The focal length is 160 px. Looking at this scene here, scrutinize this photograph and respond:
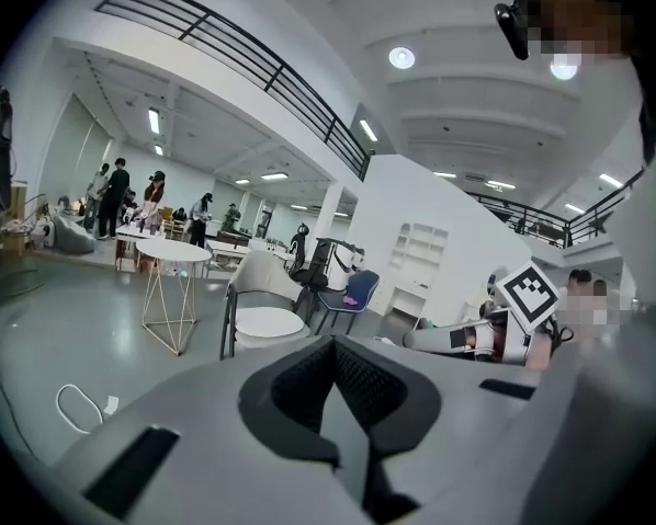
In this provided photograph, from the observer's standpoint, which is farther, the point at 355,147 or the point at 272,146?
the point at 355,147

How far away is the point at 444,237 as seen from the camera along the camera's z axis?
271.7 centimetres

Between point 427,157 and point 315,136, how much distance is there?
5.693 meters

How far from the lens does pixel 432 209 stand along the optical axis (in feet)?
9.523

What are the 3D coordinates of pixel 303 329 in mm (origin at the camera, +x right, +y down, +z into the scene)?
(-144, 392, 929)

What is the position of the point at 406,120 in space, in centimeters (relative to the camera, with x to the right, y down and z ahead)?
(265.8, -484.0, 419.3)

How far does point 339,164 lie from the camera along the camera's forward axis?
3160mm

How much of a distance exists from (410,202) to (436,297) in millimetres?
2020

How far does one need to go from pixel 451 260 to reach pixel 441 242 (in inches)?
14.90

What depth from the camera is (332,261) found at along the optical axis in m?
2.791

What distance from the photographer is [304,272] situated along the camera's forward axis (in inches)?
95.15

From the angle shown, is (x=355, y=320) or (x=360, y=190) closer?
(x=355, y=320)

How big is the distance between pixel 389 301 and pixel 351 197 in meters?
2.864

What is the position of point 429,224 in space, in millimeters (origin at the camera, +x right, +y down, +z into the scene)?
(2012, -753, 2919)

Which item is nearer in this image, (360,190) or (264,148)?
(264,148)

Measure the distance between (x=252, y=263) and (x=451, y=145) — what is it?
7.220m

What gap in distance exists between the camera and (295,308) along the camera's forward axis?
112.3 centimetres

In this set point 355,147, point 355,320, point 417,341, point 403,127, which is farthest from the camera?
point 403,127

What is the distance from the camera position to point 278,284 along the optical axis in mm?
1117

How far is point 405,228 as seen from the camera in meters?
3.196

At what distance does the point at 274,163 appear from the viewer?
3.748 m

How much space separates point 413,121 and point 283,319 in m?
6.783

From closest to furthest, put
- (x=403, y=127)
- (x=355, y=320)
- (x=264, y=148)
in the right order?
(x=355, y=320) < (x=264, y=148) < (x=403, y=127)
